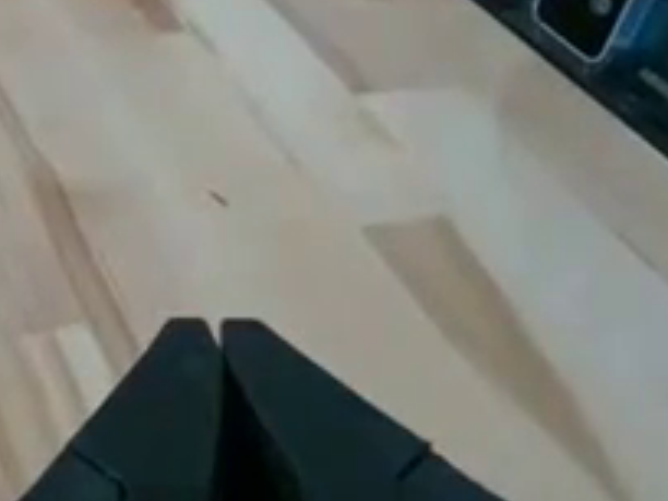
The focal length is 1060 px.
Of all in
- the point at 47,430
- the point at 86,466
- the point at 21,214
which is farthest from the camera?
the point at 21,214

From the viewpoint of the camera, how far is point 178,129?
36.0cm

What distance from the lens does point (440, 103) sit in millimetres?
408

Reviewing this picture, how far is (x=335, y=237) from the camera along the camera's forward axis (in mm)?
333

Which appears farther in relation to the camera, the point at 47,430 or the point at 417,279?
the point at 417,279

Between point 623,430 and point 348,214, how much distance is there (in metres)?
0.102

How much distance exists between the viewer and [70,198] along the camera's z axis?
1.047 feet

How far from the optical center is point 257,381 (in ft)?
0.290

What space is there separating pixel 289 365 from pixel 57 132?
0.271m

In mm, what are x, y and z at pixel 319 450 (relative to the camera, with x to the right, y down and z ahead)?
(-1, 14, 77)

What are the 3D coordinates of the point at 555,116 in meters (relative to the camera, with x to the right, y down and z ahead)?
(0.080, -0.051, 0.419)

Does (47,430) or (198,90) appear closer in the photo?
(47,430)

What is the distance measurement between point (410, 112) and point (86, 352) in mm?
173

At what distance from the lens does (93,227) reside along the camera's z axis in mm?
311

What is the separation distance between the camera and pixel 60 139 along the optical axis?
0.341 metres

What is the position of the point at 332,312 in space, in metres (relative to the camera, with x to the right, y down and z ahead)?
(-0.002, 0.017, 0.306)

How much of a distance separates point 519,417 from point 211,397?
21.6 centimetres

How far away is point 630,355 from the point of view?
0.321m

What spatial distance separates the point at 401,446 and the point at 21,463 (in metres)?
0.184

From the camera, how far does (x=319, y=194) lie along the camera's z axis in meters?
0.348

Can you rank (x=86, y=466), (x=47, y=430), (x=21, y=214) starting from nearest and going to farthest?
(x=86, y=466), (x=47, y=430), (x=21, y=214)

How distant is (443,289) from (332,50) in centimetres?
13.9
